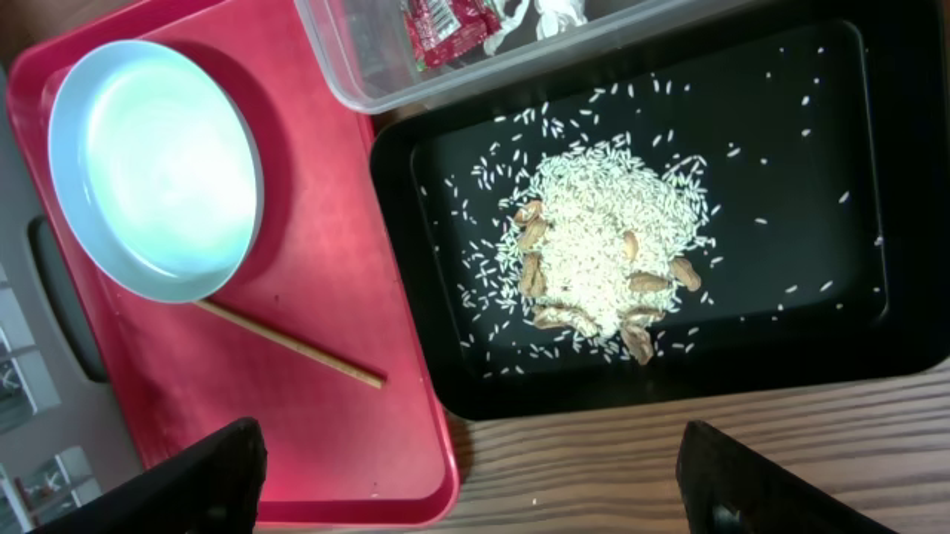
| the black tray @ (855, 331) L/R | right |
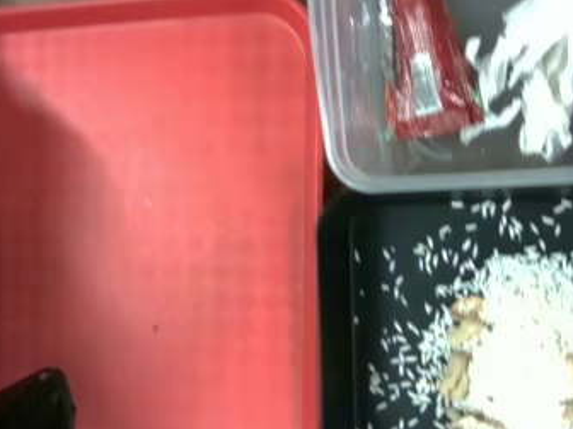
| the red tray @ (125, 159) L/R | left |
